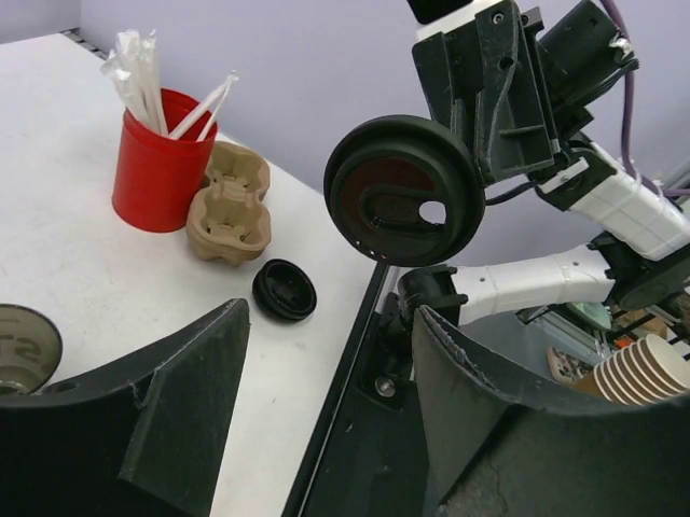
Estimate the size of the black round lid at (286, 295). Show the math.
Physical size ≈ 8.8 cm
Endpoints: (260, 269), (308, 316)
Size in the image = √((308 - 260)² + (316 - 269)²) = 67 px
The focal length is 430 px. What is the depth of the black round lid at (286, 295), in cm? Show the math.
Distance from the camera = focal length · physical size / size in the image = 430 · 8.8 / 67 = 56.5 cm
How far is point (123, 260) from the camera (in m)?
0.516
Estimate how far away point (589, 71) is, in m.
0.299
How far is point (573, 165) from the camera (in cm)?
35.0
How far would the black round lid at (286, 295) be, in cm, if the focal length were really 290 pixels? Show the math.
Distance from the camera = focal length · physical size / size in the image = 290 · 8.8 / 67 = 38.1 cm
